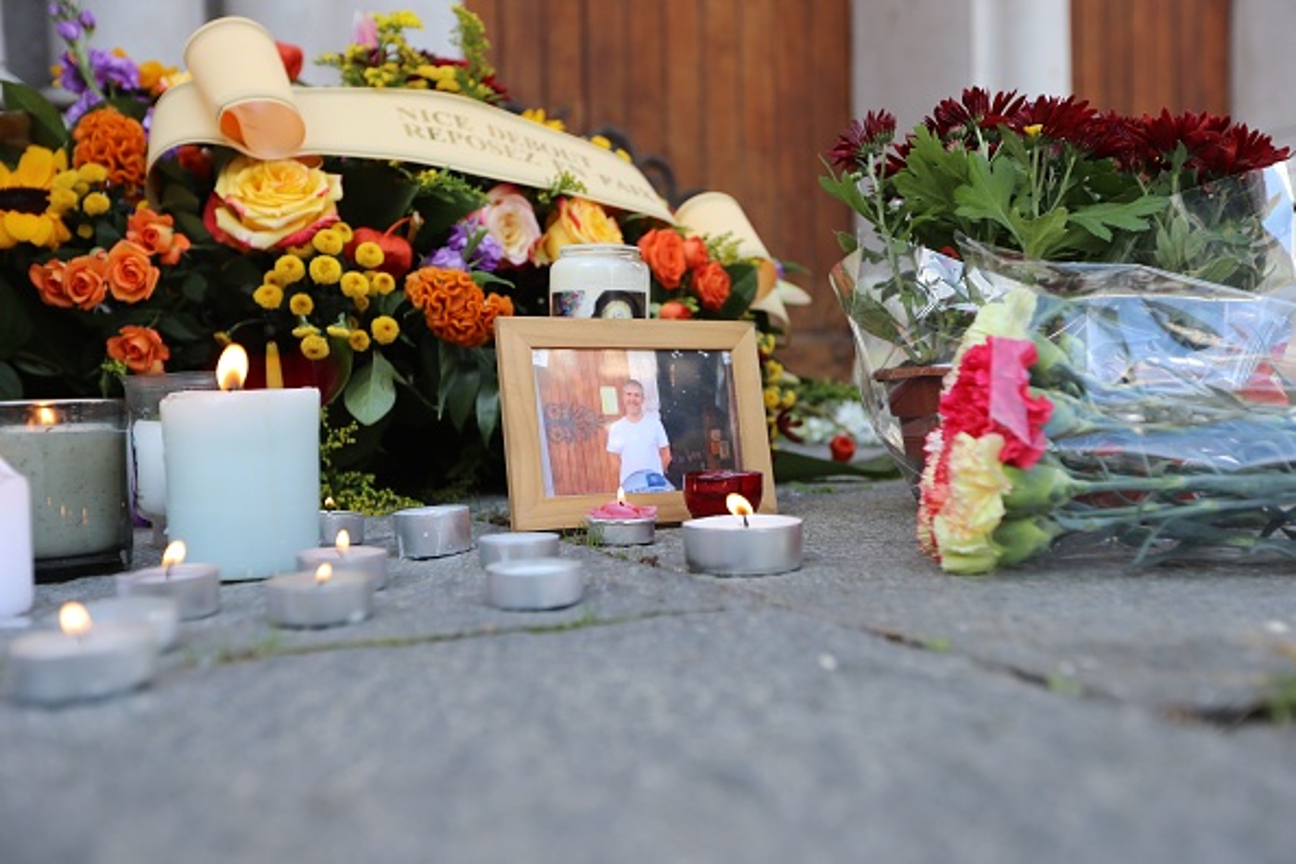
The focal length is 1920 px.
1. Say which is more distant from the camera: the aluminum tea light cup at x=742, y=544 or the framed photograph at x=625, y=413. Reply in plain English.
I think the framed photograph.
2. How far does the white pillar candle at x=243, y=474 sit from the glass jar candle at x=598, y=282, in mm? Reply in plain English.
roughly 302 mm
3. I'm about to grab the framed photograph at x=625, y=413. How wide is it, in mm? Reply in plain English.
It measures about 153 mm.
4. Would you mind estimating how wide the white pillar candle at x=243, y=474 is, in mm? Reply in plain English.
Probably around 75 mm.
5. Estimate depth: the red votive candle at x=721, y=489. Measure in mm. Reply in plain English.
I'd say 1049 mm.
6. Give an estimate of the overall length of the white pillar candle at x=243, y=474. Measure in mm. Reply in plain English.
That's around 113 mm.
7. Tell me how wide the glass jar candle at x=598, y=282 is. Measure in mm. Reply in plain English.
Just about 59 mm.
8. Please tell me how long the red votive candle at x=721, y=489 is. Measure in mm. Reply in plain English.
I'd say 44 mm.
